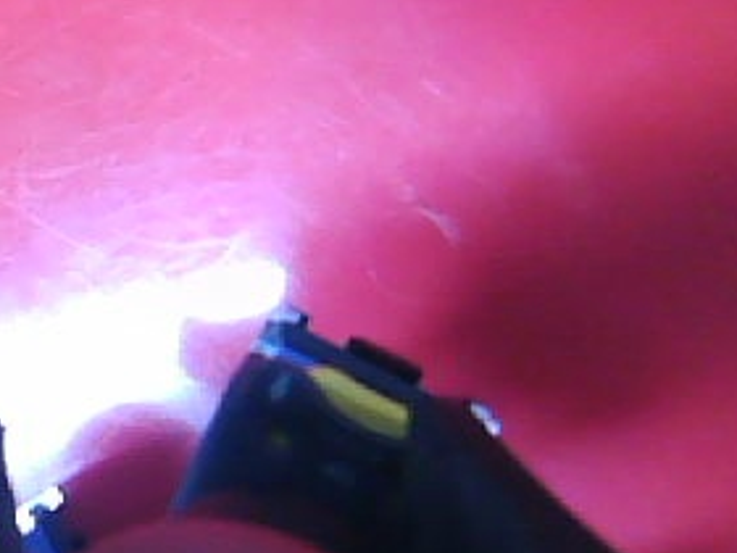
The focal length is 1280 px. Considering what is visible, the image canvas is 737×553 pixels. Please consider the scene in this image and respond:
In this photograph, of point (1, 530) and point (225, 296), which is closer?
point (1, 530)

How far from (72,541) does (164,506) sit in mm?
18

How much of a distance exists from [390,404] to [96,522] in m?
0.119

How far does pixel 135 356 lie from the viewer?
0.763 feet

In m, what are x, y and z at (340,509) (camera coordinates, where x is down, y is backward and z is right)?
(0.022, -0.128, -0.003)

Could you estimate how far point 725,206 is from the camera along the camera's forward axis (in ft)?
0.738

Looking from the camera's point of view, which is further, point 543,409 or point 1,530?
point 543,409

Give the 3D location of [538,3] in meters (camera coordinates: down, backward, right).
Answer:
(-0.047, -0.226, 0.029)

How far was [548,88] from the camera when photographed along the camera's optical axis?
0.226 meters

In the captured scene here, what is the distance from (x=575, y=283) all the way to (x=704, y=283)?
21mm

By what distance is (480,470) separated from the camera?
102 millimetres

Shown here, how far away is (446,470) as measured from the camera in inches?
4.02

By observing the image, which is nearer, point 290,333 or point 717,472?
point 290,333

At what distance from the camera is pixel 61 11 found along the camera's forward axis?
9.12 inches

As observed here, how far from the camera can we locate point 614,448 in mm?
228

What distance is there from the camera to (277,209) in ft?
0.754

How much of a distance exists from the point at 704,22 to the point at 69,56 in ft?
0.366
